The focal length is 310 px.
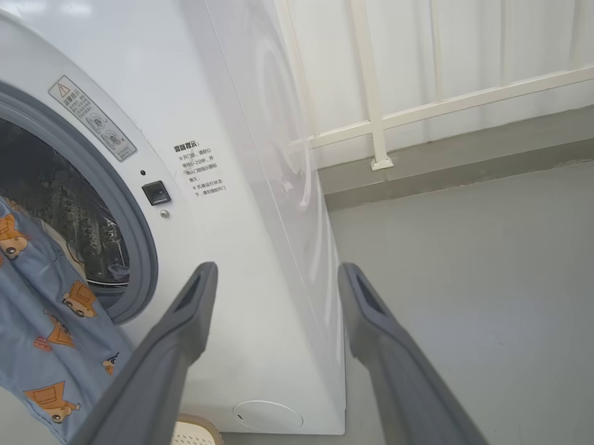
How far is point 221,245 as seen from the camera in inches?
10.60

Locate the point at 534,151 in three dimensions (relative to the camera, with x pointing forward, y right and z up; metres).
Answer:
(0.865, 0.639, 0.192)

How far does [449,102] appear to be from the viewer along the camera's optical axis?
2.963ft

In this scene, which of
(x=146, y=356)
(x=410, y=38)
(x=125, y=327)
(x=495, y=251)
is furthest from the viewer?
(x=410, y=38)

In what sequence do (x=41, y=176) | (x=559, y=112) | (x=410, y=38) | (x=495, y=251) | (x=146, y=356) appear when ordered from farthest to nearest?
(x=559, y=112), (x=410, y=38), (x=495, y=251), (x=41, y=176), (x=146, y=356)

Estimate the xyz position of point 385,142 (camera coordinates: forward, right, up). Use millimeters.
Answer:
(1058, 297, 270)

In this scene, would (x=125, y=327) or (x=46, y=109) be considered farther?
(x=125, y=327)

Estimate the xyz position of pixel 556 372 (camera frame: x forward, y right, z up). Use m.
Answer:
(0.460, 0.376, -0.218)

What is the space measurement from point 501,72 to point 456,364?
800 millimetres

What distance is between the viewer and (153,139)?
0.734 ft

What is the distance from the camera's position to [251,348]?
348 mm

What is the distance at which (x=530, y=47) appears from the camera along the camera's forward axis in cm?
83.7

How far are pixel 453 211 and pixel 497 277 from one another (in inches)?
10.03

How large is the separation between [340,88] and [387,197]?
35.6 cm

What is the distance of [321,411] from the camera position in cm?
40.8

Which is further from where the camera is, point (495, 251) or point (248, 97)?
point (495, 251)

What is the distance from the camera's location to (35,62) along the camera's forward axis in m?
0.216

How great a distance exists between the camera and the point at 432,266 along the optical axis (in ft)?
2.325

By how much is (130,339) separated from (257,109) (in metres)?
0.353

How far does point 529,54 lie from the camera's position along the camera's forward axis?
0.847m

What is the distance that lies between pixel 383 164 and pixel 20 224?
3.063 ft

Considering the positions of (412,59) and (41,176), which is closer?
(41,176)

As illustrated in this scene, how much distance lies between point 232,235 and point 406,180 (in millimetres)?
786
